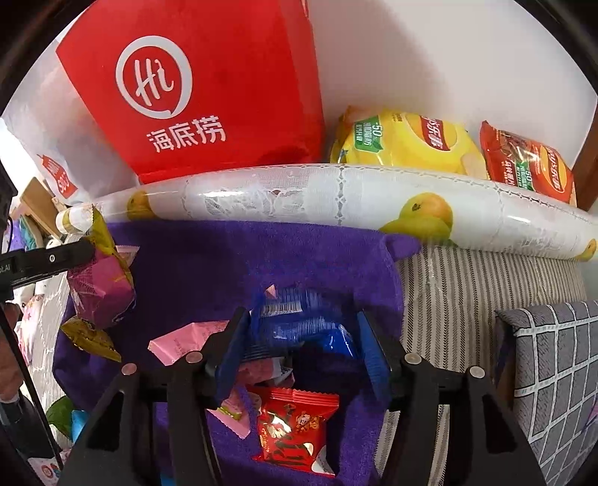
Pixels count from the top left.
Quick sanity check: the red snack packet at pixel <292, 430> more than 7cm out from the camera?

yes

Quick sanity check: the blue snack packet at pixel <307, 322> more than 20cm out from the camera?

no

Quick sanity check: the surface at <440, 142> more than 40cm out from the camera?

no

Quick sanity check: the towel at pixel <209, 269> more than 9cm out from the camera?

yes

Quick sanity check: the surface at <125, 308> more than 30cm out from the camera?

no

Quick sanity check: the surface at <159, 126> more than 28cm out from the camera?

no

